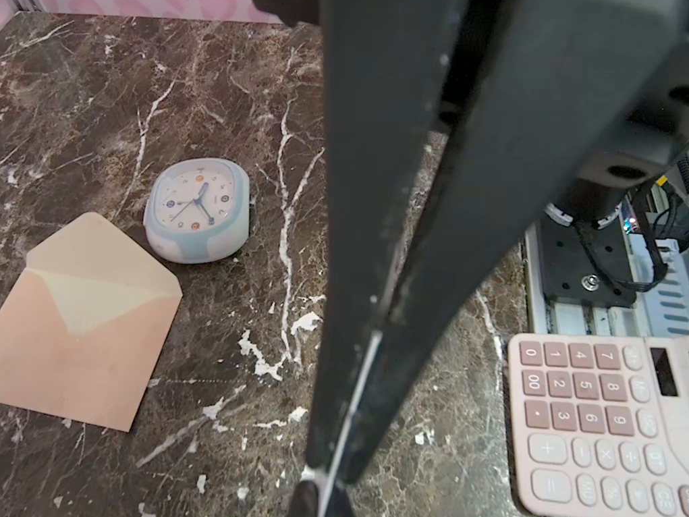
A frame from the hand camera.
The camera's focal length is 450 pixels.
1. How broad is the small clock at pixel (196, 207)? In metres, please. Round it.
Somewhere near 0.09 m.
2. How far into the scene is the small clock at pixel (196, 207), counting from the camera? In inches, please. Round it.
Depth: 16 in.
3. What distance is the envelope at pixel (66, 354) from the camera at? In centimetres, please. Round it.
Estimated at 38 cm.
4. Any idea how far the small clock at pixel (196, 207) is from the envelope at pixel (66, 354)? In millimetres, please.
My estimate is 159 mm.
